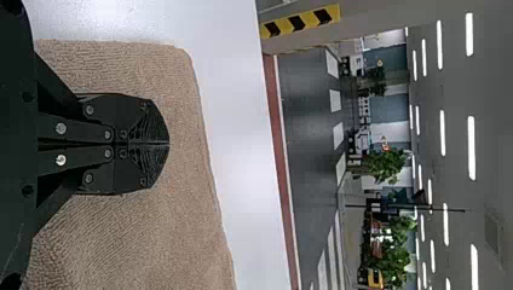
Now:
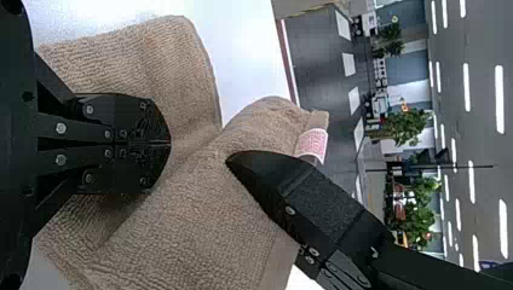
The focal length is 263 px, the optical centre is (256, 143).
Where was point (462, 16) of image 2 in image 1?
[440, 68]
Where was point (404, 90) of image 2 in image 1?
[386, 129]
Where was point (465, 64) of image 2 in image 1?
[441, 111]
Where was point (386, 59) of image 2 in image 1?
[370, 99]
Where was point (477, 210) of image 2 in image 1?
[450, 253]
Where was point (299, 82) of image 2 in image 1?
[286, 115]
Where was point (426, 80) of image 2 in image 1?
[406, 121]
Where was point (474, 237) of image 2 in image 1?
[447, 280]
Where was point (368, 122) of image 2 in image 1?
[350, 157]
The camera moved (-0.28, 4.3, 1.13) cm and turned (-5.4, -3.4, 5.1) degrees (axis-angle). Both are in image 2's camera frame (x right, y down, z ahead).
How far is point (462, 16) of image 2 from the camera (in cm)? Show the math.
Match in image 1: (440, 68)
Lens distortion: small
Corrected for the turn = (440, 68) rotated by (5.4, 3.4, -5.1) degrees = (462, 18)
Parallax in y = 18 - 16 = 2 px, too small to triangulate
Depth ≈ 644.9 cm
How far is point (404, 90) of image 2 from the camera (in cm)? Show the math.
Match in image 1: (386, 129)
Lens distortion: small
Corrected for the turn = (386, 129) rotated by (5.4, 3.4, -5.1) degrees = (405, 90)
Parallax in x = 405 - 404 = 1 px, too small to triangulate
Depth ≈ 1096.7 cm
